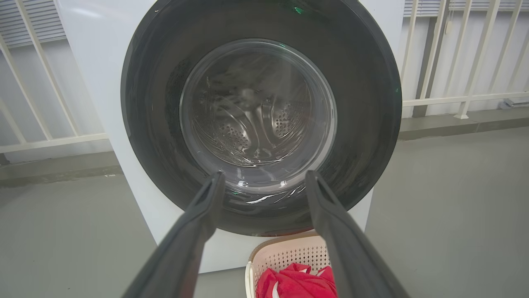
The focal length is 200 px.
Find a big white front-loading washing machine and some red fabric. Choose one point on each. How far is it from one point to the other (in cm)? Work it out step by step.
Big white front-loading washing machine: pixel (245, 87), depth ~ 40.9 cm
Red fabric: pixel (300, 284), depth ~ 44.5 cm
Difference in the image plane ~ 44.3 cm
Depth difference = 44.5 - 40.9 = 3.6 cm
Straight-line distance = sqrt(difference in the image plane**2 + depth difference**2) = sqrt(44.3**2 + 3.6**2) = 44.4 cm
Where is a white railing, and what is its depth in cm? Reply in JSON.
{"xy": [77, 138], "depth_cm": 118.8}
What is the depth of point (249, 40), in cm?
34.5
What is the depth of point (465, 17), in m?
1.190
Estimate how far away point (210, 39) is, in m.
0.330
